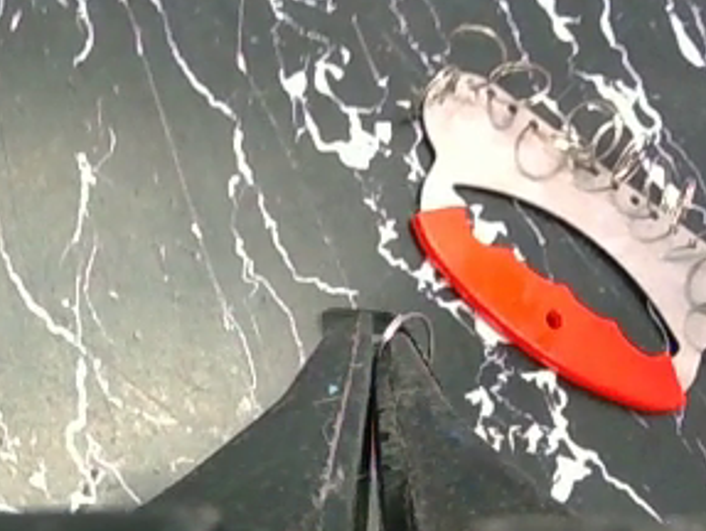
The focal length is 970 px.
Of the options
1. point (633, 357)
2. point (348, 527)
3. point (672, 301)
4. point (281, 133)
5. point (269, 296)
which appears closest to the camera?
point (348, 527)

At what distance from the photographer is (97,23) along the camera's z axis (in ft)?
0.981

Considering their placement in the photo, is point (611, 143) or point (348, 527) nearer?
point (348, 527)

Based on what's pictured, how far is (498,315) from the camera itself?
1.042 ft

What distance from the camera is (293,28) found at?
0.330 metres

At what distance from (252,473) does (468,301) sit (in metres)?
0.234

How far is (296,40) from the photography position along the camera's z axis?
12.95 inches

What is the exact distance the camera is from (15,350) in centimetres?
25.6

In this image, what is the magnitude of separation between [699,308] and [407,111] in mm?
135

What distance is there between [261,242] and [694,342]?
0.553 ft

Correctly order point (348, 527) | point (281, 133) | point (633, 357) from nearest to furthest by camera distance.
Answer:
1. point (348, 527)
2. point (281, 133)
3. point (633, 357)

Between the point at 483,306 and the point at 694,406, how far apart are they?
9.4 centimetres

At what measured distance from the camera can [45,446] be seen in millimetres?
251

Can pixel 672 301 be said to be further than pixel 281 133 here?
Yes

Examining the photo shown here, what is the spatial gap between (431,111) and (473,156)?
2.2 centimetres

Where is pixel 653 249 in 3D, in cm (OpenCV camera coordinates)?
(11.4, -0.6, 36.3)

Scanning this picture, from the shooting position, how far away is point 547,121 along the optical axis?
0.365m

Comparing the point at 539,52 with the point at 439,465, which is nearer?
the point at 439,465

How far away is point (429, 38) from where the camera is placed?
1.163ft

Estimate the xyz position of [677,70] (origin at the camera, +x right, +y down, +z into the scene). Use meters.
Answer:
(0.140, -0.084, 0.408)

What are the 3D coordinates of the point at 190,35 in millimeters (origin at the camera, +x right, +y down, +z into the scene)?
(-52, -74, 312)

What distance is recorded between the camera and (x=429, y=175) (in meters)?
0.330

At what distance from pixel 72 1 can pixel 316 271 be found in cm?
11.3
